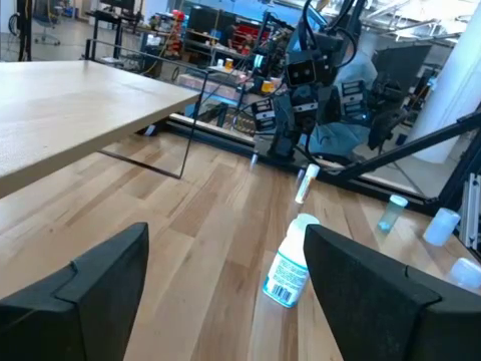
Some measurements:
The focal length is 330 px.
In end-effector terms, how much left/right and up/down until the tool tip points at the white bottle at (x=287, y=277)? A rough figure will do.
Right by 7 cm and down by 15 cm
In the end effector's frame, what displacement reaches the white cap at (x=469, y=274)? A rough figure will do.
Right by 30 cm, down by 17 cm and forward by 22 cm
What's the forward offset of the white bottle at (x=287, y=277) from the fingertips along the tool axis? A rough figure will do.
Roughly 18 cm
